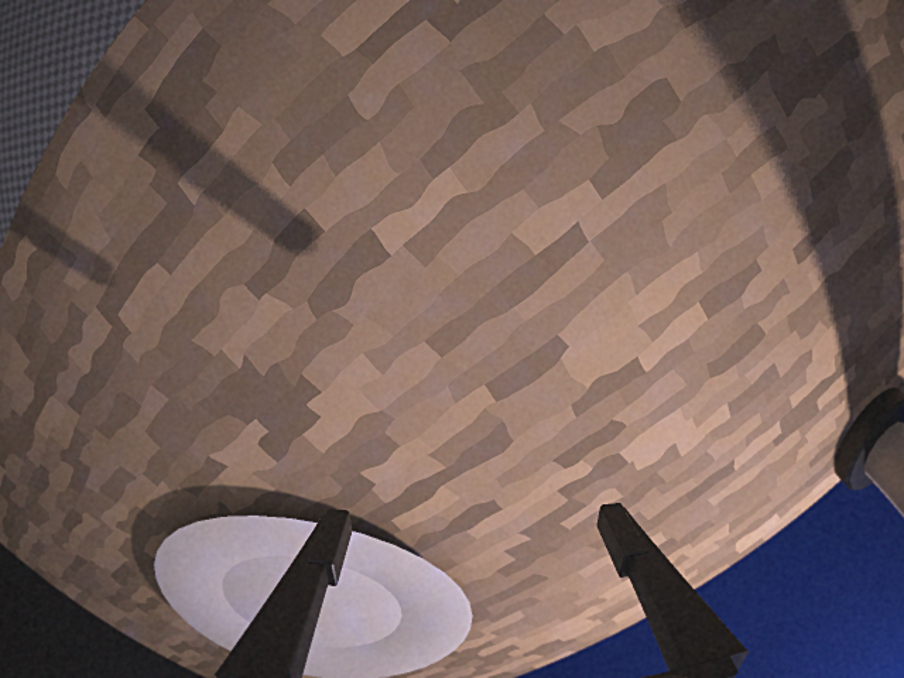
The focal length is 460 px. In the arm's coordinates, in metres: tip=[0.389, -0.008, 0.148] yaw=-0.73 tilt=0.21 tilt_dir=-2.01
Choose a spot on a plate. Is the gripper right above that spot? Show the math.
Plate: pixel (358, 616)
Where the gripper would land: (457, 396)
Error right in the image ~ -0.071 m
Error up in the image ~ -0.187 m
Image right, in the arm's axes = (cos(yaw), sin(yaw)) = (cos(-0.73), sin(-0.73)) = (0.745, -0.667)
Image up, in the arm's axes = (-sin(yaw), cos(yaw)) = (0.667, 0.745)
Move = error right * image right + error up * image up = -0.071 * (0.745, -0.667) + (-0.187) * (0.667, 0.745) = (-0.178, -0.092) m
Target = tip + move = (0.389, -0.008) + (-0.178, -0.092) = (0.211, -0.100) m
Length of the move = sqrt((-0.178)**2 + (-0.092)**2) = 0.200 m
Lined up (within 0.02 m)? 0.200 >= 0.02, so no
